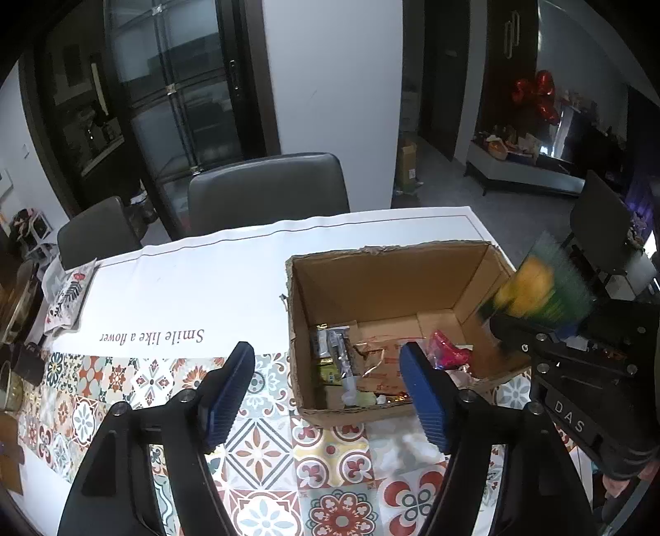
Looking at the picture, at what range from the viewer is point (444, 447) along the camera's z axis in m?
0.061

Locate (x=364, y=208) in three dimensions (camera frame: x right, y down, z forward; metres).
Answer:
(0.221, -0.428, 1.447)

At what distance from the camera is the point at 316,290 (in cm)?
27.9

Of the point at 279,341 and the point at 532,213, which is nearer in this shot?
the point at 279,341

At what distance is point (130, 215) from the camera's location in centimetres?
157.4

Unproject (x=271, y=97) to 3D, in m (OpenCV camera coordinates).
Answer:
(-0.245, -0.808, 0.886)

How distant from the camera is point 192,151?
3.635 feet

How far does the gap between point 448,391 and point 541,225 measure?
2.491 m

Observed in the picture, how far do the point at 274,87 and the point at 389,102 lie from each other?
53.3 cm

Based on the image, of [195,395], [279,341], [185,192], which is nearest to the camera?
[195,395]

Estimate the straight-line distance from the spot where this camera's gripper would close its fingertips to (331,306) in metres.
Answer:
0.181

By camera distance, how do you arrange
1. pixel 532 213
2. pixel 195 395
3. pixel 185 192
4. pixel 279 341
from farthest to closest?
1. pixel 532 213
2. pixel 185 192
3. pixel 279 341
4. pixel 195 395

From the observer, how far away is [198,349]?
1.138ft

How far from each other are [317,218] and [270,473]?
0.469 m

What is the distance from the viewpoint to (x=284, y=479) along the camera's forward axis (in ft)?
0.757

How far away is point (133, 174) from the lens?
1.715 m

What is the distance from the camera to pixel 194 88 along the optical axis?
0.833 meters

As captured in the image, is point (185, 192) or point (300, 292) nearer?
point (300, 292)

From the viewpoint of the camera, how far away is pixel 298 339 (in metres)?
0.209

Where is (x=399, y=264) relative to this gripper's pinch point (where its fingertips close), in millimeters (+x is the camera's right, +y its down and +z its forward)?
(76, -52, 129)

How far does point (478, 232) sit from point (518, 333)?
1.482ft

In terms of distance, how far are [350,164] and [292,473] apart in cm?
129.9

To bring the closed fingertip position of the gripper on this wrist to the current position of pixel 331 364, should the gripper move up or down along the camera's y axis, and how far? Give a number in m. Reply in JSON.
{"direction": "down", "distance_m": 0.070}

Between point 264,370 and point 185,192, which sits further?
point 185,192

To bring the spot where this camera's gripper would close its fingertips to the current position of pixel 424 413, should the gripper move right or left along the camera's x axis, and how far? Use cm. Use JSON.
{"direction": "right", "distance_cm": 3.7}

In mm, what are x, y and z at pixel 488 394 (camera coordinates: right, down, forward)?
(225, 160, 275)

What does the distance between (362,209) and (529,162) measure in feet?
5.737
